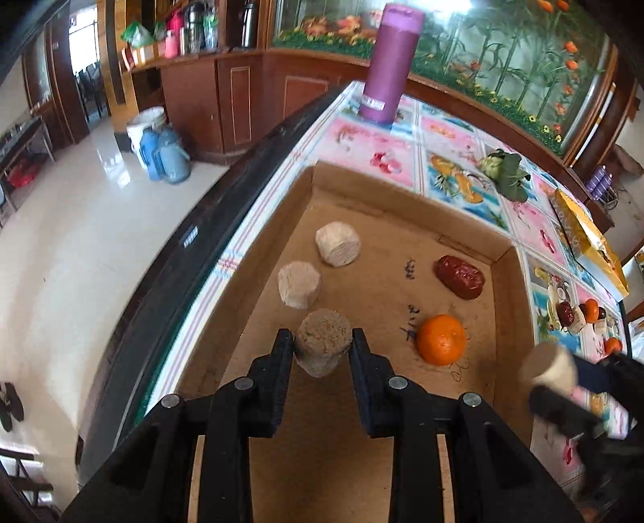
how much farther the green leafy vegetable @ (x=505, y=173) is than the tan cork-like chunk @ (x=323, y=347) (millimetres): 173
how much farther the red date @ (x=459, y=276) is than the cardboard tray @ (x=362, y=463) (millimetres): 60
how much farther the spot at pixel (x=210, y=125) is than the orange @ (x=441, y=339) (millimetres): 996
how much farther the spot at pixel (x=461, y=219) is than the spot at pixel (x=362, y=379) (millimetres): 105
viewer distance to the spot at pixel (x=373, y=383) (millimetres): 79
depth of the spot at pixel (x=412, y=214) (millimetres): 203
